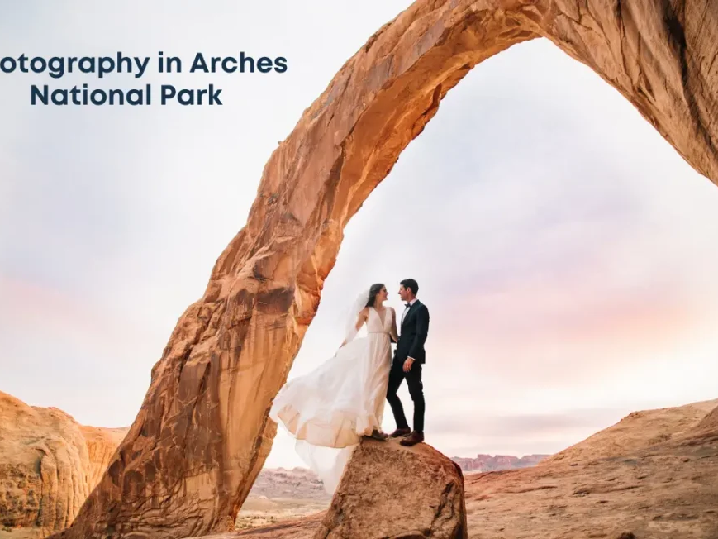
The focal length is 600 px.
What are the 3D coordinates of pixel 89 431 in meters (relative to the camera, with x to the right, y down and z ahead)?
(-10.16, 6.12, 22.48)

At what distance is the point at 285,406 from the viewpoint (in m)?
5.79

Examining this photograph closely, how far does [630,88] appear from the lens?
33.6ft

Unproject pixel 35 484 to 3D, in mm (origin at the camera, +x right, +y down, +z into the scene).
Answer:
(-8695, 5753, 15985)

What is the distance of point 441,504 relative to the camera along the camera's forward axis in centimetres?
516

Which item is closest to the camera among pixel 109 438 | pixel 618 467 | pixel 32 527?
pixel 618 467

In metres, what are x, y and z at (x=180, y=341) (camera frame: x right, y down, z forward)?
(-4.65, 1.88, 15.56)

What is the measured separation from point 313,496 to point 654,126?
123 feet

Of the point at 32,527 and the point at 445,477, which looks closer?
the point at 445,477

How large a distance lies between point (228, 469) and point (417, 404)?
8.84 metres

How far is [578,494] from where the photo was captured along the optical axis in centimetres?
796

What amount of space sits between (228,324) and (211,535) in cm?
473

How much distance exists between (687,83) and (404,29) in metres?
7.48

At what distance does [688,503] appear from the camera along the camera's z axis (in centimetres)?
596

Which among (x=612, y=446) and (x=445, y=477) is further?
(x=612, y=446)

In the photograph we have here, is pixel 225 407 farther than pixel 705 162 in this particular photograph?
Yes

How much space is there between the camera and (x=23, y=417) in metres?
18.1

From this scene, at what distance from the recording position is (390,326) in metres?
6.03

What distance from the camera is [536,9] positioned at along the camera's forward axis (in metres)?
11.9

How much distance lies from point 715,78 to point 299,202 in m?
9.73

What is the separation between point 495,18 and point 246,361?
940cm

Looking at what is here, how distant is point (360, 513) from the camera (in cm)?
523

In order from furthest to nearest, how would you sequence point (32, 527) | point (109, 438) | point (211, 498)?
point (109, 438) → point (32, 527) → point (211, 498)
